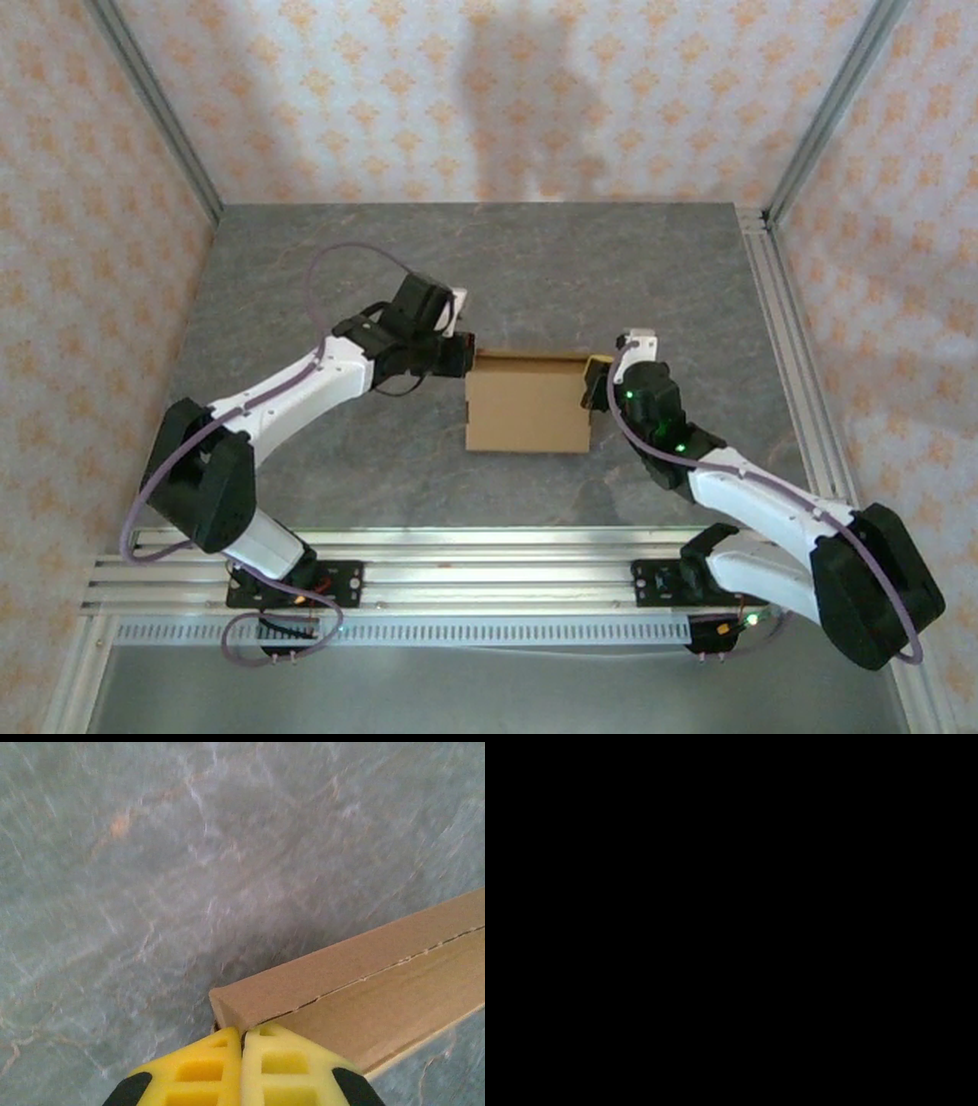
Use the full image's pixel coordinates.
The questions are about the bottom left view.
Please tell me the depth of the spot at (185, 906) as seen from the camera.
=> approx. 218mm
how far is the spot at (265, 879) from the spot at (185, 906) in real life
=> approx. 70mm
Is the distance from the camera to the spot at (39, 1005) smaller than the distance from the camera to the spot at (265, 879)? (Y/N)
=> Y
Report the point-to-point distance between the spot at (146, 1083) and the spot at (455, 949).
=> approx. 146mm
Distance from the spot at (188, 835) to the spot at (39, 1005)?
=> approx. 151mm
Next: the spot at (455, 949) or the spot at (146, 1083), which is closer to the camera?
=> the spot at (146, 1083)
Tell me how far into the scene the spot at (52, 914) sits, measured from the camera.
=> approx. 188mm
